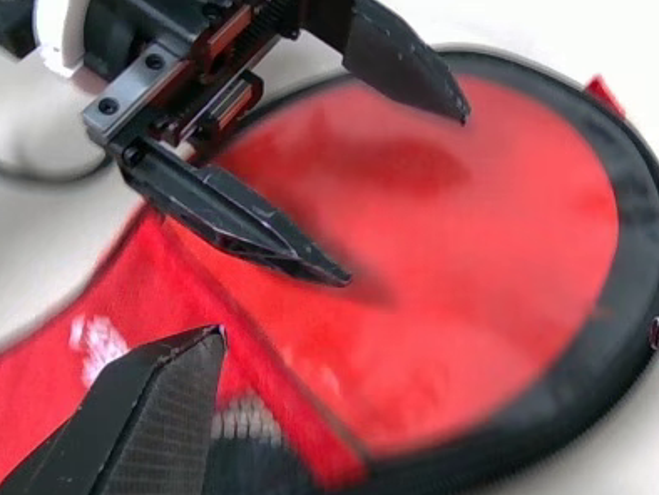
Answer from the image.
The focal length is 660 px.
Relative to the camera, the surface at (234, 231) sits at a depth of 0.19 meters.
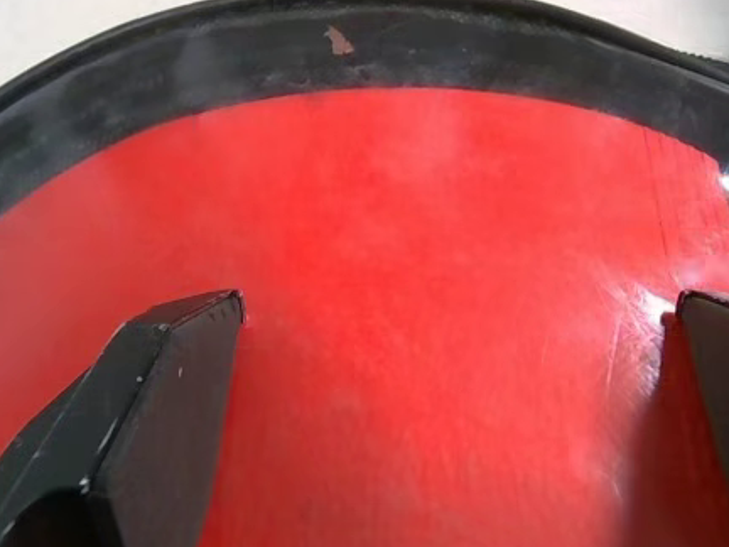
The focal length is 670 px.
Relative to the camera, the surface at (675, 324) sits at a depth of 0.10 meters.
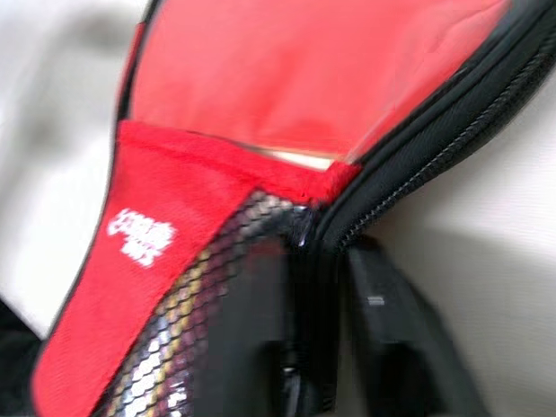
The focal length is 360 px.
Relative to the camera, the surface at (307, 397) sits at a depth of 0.08 meters.
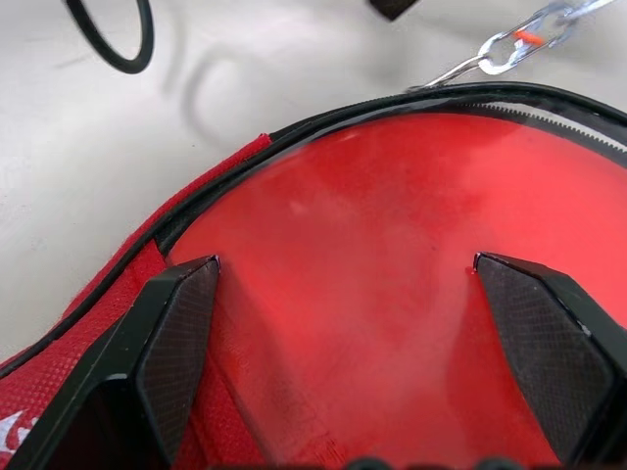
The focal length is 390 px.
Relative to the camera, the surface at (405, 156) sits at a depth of 0.12 meters.
